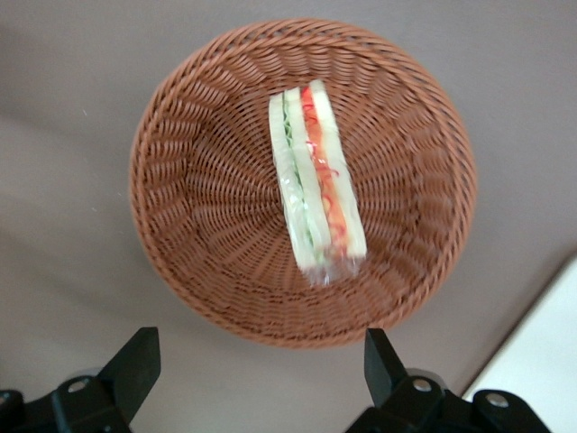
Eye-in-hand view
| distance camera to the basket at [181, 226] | 0.345m. |
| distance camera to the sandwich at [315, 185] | 0.240m. |
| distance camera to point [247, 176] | 0.334m. |
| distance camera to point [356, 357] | 0.417m. |
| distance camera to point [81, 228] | 0.379m. |
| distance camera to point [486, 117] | 0.311m. |
